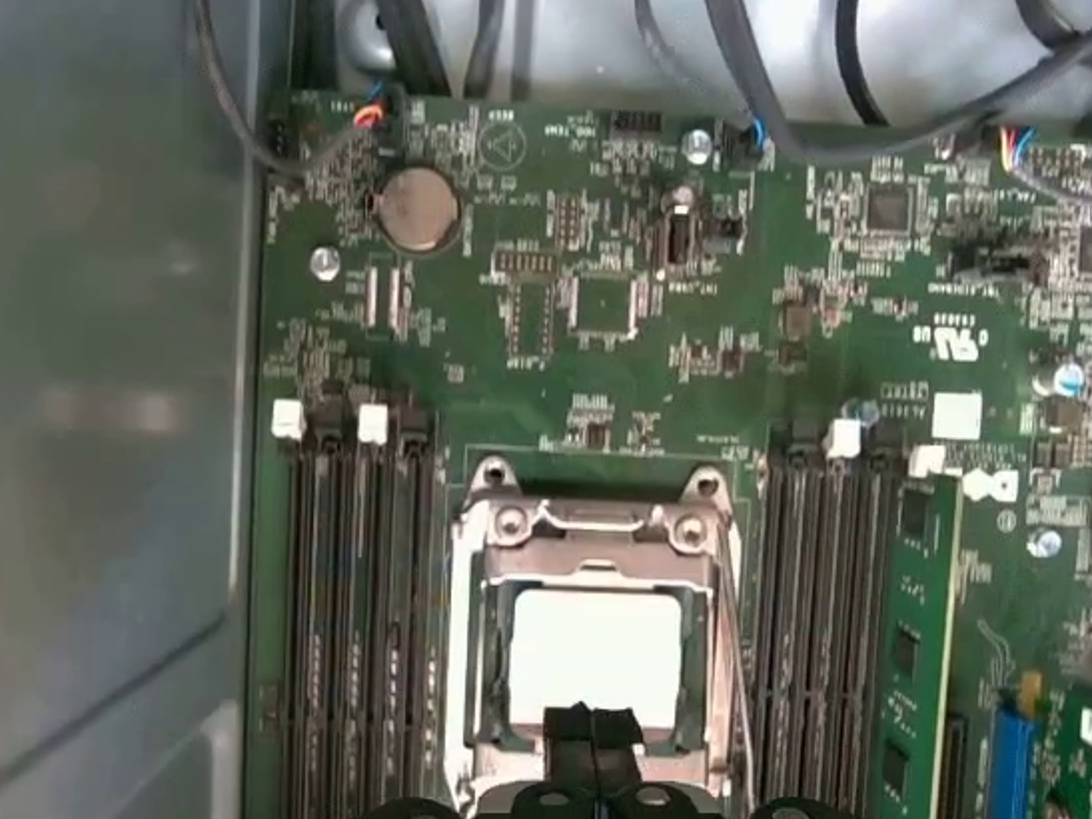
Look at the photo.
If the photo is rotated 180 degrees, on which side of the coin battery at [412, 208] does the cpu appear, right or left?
left

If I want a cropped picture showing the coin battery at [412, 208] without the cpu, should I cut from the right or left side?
right

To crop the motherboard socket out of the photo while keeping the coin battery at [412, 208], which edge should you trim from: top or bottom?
bottom

